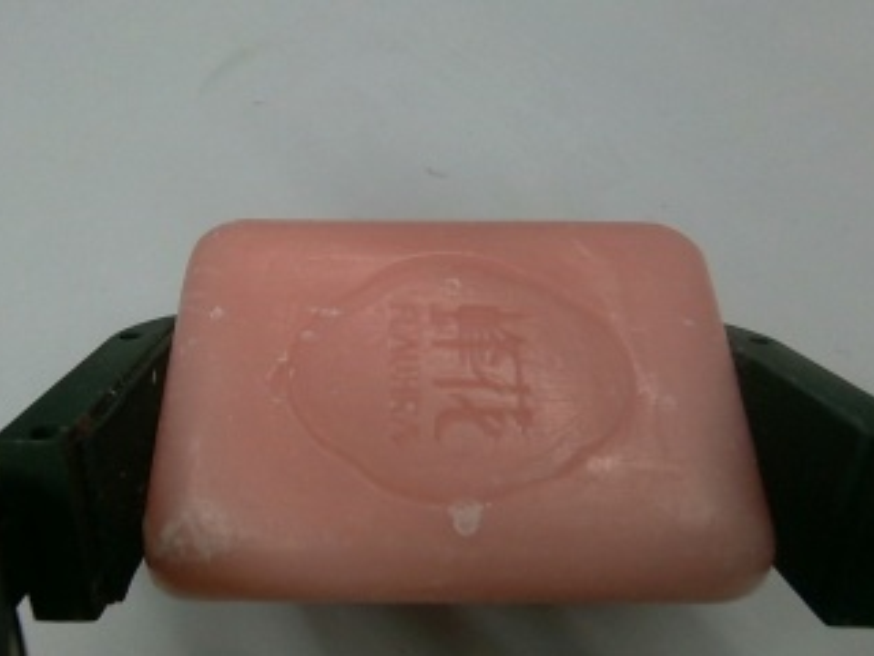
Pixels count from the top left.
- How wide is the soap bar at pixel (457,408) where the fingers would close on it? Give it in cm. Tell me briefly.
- About 4.9 centimeters, judging by the image.
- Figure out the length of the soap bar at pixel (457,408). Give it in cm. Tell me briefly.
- Around 7.4 centimeters, longest side.
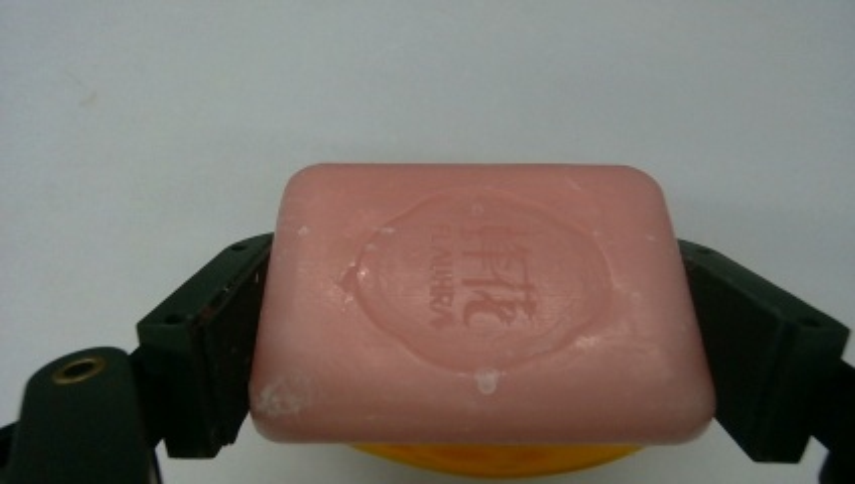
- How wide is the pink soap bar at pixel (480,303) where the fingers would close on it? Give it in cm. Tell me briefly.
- About 4.9 centimeters, judging by the image.
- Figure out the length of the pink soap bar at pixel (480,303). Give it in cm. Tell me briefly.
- Around 7.4 centimeters, longest side.
